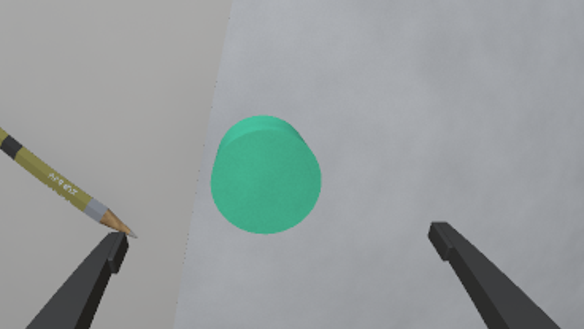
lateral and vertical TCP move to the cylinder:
0.005 m left, then 0.008 m up
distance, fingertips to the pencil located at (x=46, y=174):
0.123 m
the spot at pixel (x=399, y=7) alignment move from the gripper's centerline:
0.061 m right, then 0.072 m up
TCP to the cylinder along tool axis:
0.029 m
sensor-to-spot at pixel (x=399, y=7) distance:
0.158 m
